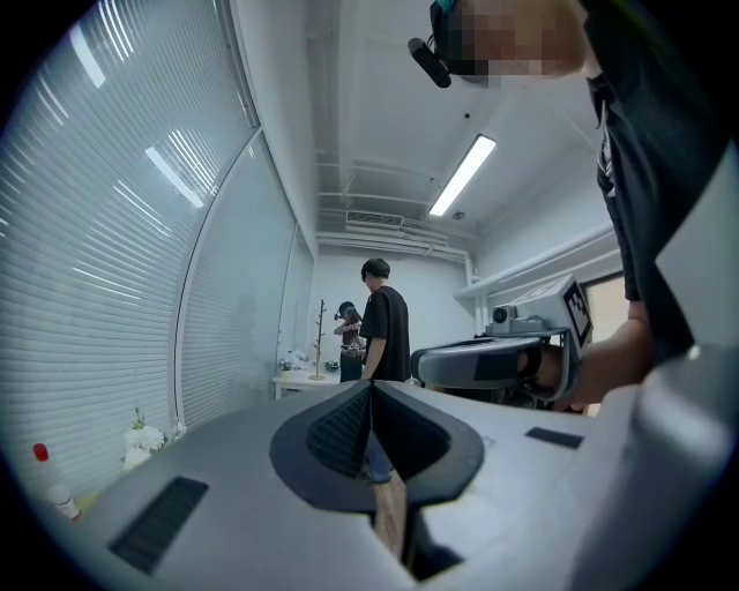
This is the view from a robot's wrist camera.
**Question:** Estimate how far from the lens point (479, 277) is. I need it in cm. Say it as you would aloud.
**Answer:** two hundred ninety-seven centimetres

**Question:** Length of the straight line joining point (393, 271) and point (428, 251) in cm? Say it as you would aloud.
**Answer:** seventy-seven centimetres

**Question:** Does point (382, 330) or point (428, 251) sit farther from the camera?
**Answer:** point (428, 251)

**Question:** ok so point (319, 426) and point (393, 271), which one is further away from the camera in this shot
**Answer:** point (393, 271)

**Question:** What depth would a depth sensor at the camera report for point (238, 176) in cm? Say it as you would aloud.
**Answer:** seventy-one centimetres

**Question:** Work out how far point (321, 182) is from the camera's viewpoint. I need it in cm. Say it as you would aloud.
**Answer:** two hundred forty-four centimetres

